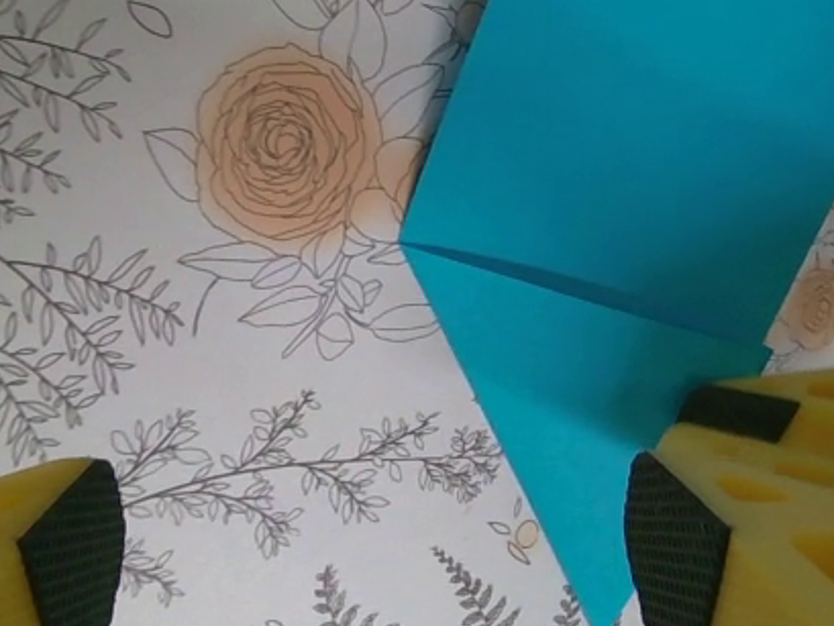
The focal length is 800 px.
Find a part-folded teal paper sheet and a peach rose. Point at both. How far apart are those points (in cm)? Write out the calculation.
Part-folded teal paper sheet: at (629, 188), depth ~ 17.8 cm
Peach rose: at (290, 127), depth ~ 16.0 cm
Gap in the image plane ~ 7.5 cm
Depth gap = 17.8 - 16.0 = 1.8 cm
Total distance = sqrt(gap in the image plane**2 + depth gap**2) = sqrt(7.5**2 + 1.8**2) = 7.7 cm
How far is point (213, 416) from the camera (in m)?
0.157
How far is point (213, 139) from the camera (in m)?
0.153
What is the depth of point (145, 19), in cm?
14.5
